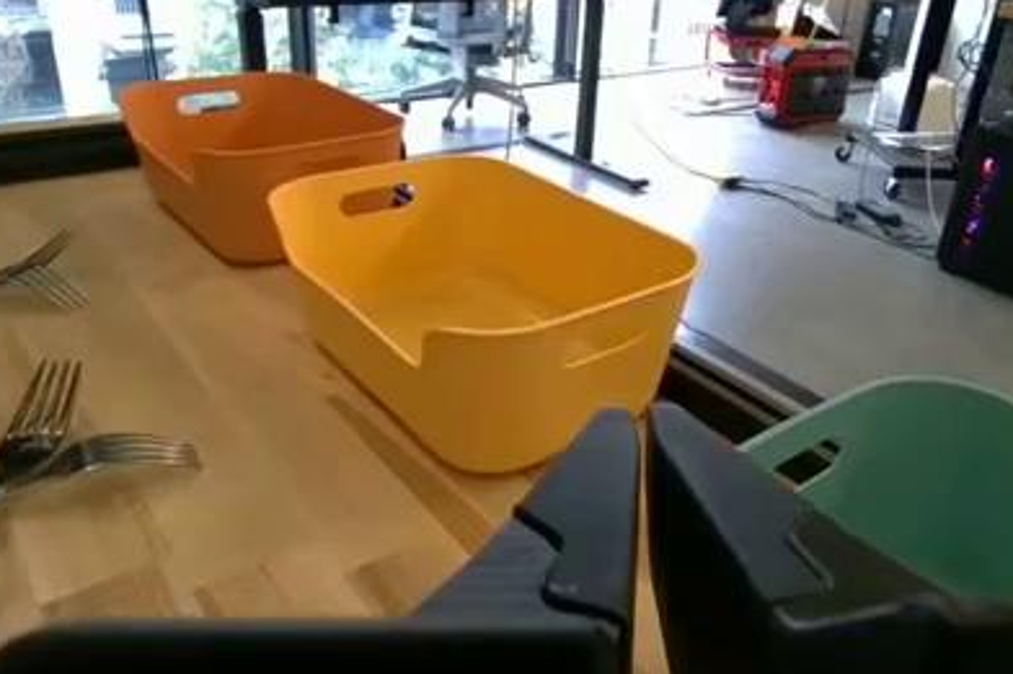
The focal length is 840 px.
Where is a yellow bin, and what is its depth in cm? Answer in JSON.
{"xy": [497, 295], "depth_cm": 49.8}
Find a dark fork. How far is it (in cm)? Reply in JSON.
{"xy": [32, 440], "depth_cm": 35.1}
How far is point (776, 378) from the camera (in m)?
2.172
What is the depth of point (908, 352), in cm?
233.3
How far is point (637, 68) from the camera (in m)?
4.927
